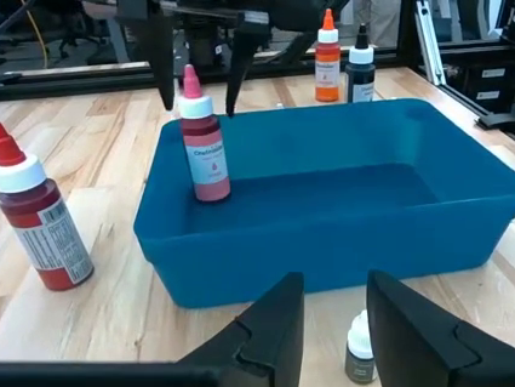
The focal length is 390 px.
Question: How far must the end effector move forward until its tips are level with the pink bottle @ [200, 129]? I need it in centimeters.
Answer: 23.6 cm

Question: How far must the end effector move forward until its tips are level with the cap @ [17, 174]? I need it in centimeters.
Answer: 13.4 cm

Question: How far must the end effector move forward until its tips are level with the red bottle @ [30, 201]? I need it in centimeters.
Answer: 13.7 cm

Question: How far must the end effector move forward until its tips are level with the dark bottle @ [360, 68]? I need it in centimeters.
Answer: 39.3 cm

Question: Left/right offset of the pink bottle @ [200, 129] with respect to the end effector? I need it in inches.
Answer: 3.8 in left

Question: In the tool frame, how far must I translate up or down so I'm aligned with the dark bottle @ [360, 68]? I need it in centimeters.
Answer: 6.8 cm up

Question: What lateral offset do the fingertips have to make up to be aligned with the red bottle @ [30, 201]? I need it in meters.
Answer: 0.181 m left

